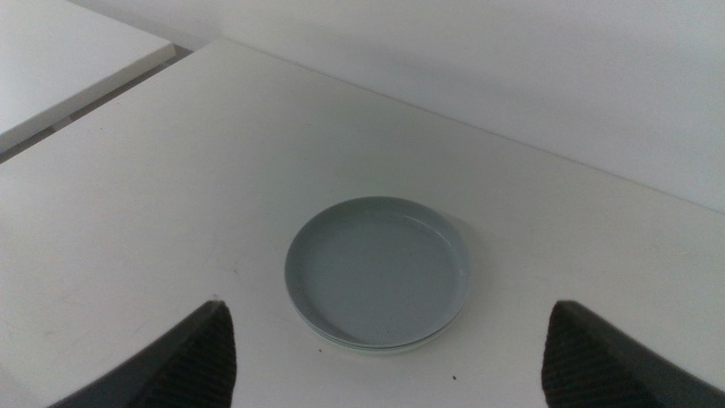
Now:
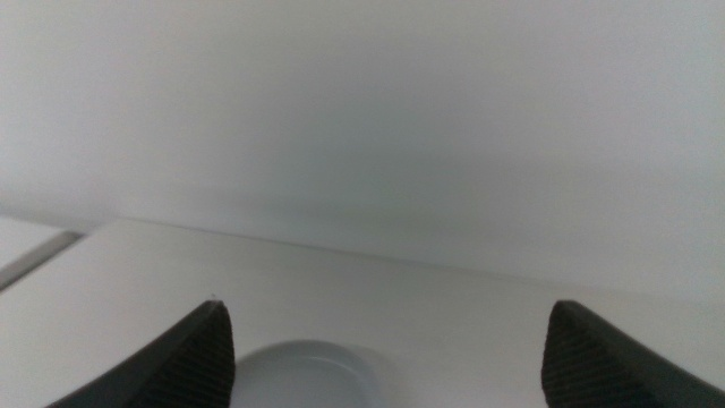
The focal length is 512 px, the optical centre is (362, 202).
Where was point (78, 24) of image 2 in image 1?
out of view
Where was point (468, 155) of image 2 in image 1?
[629, 46]
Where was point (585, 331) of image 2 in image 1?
on the gripper
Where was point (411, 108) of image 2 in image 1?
out of view
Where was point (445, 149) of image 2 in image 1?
[605, 34]
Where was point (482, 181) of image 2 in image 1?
[635, 79]
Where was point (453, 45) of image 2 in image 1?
out of view
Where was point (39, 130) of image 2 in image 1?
out of view
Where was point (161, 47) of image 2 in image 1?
out of view
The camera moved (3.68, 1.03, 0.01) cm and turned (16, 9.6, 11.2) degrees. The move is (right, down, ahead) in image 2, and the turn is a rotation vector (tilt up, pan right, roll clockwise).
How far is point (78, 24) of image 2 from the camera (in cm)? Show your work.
In image 1: out of view, so can't triangulate
Depth by eye ≈ 71.7 cm
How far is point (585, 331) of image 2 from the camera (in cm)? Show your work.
In image 1: it moves with the camera, so can't triangulate
Depth by eye ≈ 9.9 cm
